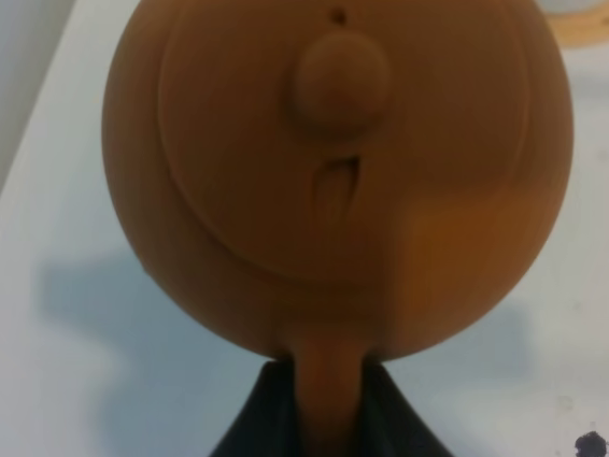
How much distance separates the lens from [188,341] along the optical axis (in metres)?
0.254

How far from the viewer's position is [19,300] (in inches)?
11.12

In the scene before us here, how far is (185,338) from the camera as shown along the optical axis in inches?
10.04

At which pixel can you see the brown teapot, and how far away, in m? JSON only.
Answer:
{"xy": [338, 171], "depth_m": 0.099}

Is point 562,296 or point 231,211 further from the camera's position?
point 562,296

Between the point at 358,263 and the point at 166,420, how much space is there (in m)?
0.180

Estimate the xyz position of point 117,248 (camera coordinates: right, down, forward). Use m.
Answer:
(-0.077, 0.008, 0.270)

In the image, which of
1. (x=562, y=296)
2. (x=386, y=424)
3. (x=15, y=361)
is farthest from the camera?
(x=15, y=361)

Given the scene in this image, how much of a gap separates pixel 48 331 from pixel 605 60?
0.774 feet

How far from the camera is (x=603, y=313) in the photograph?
0.683ft

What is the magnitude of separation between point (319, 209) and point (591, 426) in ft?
0.501

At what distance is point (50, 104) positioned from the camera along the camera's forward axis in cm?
29.0

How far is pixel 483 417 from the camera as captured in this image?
0.216 meters

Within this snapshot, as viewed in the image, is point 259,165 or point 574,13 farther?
point 574,13

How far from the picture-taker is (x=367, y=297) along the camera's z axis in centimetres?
10.0

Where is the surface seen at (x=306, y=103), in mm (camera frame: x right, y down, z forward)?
(0, -19, 97)

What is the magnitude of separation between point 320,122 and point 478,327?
14.4 cm

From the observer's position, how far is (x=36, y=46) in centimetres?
29.4
